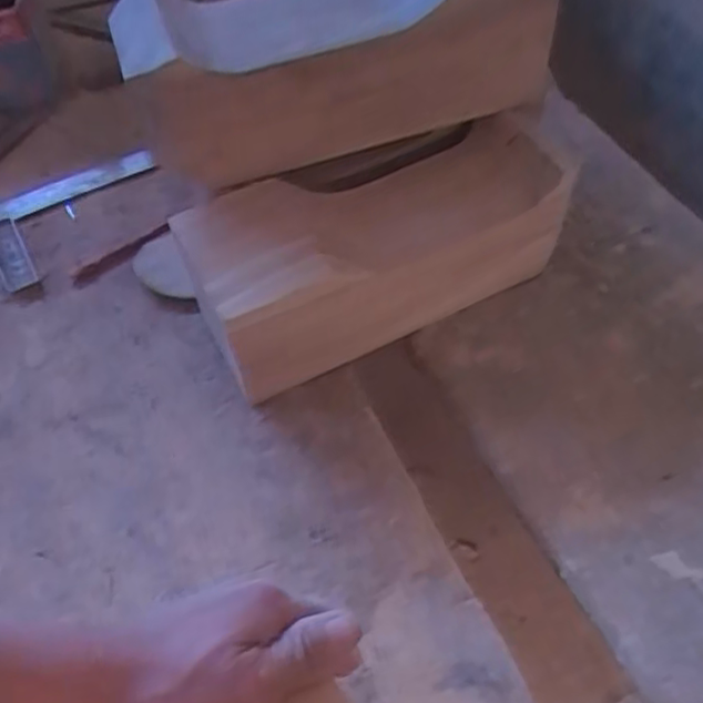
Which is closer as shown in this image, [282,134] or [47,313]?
[282,134]

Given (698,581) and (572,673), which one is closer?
(698,581)

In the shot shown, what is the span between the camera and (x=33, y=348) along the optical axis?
0.628 meters

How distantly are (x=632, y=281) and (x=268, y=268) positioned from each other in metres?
0.315

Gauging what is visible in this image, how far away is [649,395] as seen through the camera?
0.540m

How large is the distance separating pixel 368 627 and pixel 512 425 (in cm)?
17.9

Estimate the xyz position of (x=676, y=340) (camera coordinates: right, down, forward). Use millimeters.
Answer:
(260, -8, 568)

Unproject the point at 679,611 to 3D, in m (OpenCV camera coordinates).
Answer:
(0.211, 0.168, 0.457)

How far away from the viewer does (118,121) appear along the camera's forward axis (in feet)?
2.633

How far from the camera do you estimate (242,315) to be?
48.2cm

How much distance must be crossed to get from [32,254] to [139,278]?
0.410 ft

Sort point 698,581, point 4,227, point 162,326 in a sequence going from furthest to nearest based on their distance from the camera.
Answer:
1. point 4,227
2. point 162,326
3. point 698,581

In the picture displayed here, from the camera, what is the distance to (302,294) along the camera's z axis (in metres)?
0.489

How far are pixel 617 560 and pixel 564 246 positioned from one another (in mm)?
271

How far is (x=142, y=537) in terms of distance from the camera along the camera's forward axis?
50.7 centimetres

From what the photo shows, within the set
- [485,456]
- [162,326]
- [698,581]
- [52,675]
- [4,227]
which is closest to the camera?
[52,675]

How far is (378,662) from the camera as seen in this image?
0.447 meters

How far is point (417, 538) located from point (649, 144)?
0.549m

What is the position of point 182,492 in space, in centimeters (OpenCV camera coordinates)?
(-12.5, 10.4, 52.3)

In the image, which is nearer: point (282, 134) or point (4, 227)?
point (282, 134)

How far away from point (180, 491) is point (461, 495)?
29.69 inches

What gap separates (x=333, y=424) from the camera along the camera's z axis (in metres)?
0.536

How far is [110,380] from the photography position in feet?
1.926
